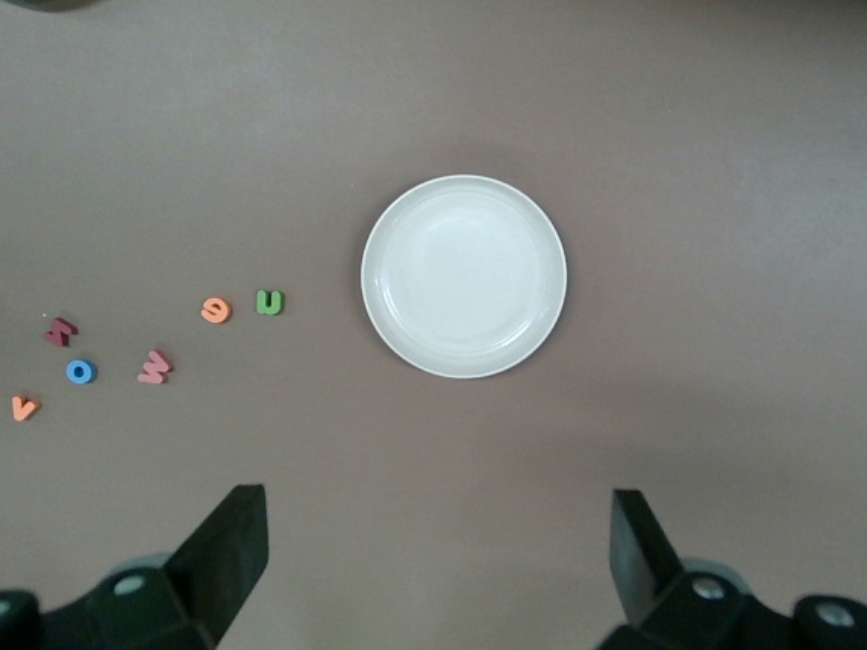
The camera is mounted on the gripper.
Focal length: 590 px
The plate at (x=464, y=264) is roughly 20 centimeters across.
